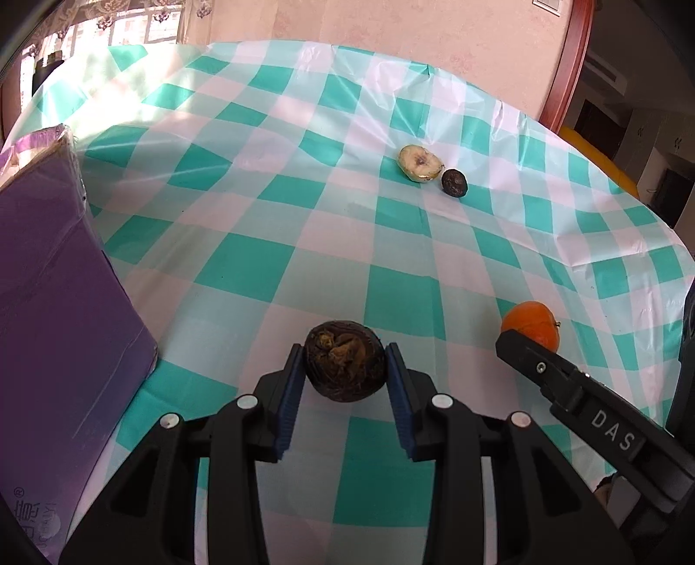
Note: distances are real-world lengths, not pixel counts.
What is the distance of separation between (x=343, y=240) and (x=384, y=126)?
24.6 cm

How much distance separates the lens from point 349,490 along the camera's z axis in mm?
96

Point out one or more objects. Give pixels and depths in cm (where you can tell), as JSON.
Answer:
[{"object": "round table", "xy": [278, 244], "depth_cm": 19.9}, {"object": "purple box", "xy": [57, 278]}, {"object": "pale fruit", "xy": [419, 163], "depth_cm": 32.5}]

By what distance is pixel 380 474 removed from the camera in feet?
0.342

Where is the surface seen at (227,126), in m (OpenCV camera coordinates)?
(-0.137, -0.182, 0.246)

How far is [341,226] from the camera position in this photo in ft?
0.751

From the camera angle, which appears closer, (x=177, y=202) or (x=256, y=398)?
(x=256, y=398)

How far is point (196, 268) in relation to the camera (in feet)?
0.547

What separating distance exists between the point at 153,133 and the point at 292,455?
30.9 cm

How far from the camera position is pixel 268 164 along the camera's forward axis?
280 millimetres

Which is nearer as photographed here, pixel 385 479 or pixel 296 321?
pixel 385 479

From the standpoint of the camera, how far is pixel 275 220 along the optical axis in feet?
0.719

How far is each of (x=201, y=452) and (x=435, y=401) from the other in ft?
0.243

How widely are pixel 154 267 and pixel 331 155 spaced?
25.5cm

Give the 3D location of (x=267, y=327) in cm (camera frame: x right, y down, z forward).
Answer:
(-4.6, 2.4, 14.9)

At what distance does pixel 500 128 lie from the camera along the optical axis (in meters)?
0.330

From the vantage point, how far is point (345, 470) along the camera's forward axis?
10.3 cm

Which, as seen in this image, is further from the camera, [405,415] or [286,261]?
[286,261]
